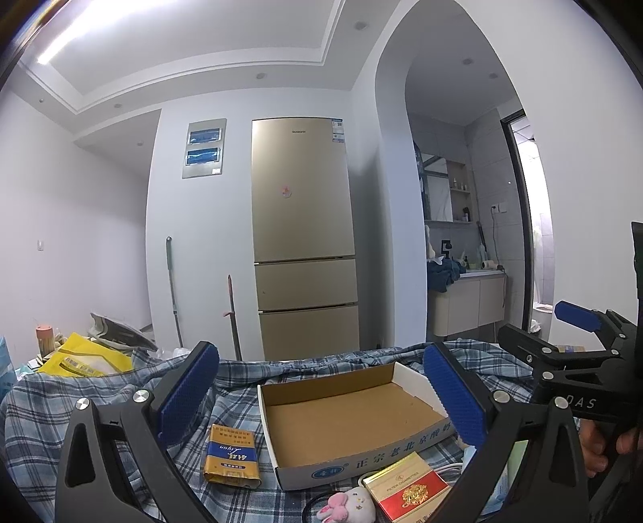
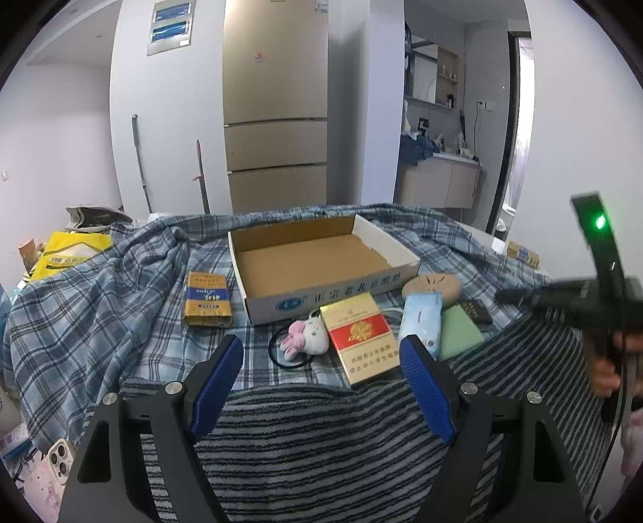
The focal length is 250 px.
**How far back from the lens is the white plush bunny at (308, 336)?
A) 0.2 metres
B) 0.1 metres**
A

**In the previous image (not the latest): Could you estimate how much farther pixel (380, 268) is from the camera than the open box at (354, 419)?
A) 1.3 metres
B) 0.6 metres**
A

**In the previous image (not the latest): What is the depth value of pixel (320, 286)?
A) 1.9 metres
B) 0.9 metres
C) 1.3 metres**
C

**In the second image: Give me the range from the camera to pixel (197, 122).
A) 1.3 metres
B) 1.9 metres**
A

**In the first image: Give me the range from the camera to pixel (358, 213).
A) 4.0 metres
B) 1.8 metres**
B

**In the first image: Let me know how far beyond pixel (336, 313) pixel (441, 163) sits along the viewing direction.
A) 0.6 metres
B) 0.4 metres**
A

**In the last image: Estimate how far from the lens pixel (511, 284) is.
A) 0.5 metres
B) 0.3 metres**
B

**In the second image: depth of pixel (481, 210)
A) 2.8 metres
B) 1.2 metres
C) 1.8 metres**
C

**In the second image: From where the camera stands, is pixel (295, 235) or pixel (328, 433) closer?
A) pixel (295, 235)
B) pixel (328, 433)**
B

